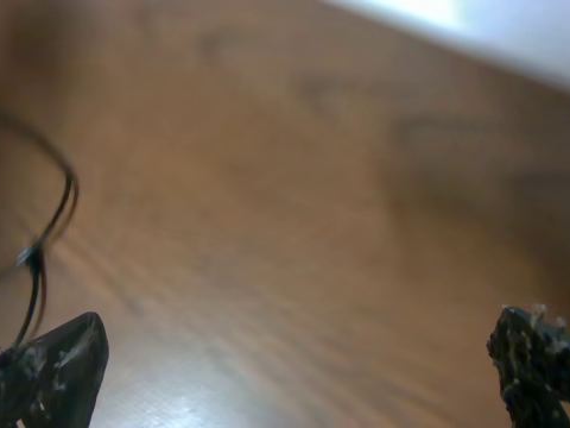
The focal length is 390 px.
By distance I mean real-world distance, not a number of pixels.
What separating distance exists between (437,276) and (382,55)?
218mm

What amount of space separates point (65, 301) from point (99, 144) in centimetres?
15.1

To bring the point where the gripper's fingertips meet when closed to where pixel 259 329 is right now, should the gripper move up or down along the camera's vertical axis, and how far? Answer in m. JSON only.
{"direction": "down", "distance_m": 0.062}

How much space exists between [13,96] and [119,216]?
0.614 feet

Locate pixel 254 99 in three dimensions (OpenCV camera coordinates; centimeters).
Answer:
(-2.9, -11.2, 37.7)

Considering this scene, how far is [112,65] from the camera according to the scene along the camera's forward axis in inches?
15.87

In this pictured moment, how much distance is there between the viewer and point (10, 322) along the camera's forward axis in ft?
1.12

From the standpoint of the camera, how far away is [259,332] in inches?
12.60

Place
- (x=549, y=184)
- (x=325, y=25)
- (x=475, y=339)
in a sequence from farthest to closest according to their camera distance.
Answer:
1. (x=325, y=25)
2. (x=549, y=184)
3. (x=475, y=339)

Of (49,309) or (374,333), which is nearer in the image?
(374,333)

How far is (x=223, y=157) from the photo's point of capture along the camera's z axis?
364mm

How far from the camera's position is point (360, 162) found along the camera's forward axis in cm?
35.0

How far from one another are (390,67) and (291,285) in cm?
23.0

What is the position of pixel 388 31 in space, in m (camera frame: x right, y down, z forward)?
(0.104, -0.183, 0.382)

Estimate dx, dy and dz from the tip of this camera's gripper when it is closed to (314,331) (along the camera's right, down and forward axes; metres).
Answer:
(0.023, 0.062, 0.221)

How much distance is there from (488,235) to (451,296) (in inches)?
2.43

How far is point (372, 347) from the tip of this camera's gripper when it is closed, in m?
0.24

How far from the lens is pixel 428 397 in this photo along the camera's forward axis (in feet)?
0.97

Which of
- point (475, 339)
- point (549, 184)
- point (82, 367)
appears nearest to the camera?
point (82, 367)

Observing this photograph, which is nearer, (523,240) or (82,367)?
(82,367)

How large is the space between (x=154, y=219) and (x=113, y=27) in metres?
0.23

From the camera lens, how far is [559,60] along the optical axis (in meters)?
0.32

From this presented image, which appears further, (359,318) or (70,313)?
(70,313)

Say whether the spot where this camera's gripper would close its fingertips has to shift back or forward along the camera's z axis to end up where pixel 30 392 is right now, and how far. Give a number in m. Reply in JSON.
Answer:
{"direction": "back", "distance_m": 0.025}

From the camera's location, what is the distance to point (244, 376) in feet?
1.02

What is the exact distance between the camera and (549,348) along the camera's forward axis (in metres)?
0.07

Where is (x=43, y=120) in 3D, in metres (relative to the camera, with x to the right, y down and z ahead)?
(-0.246, -0.095, 0.393)
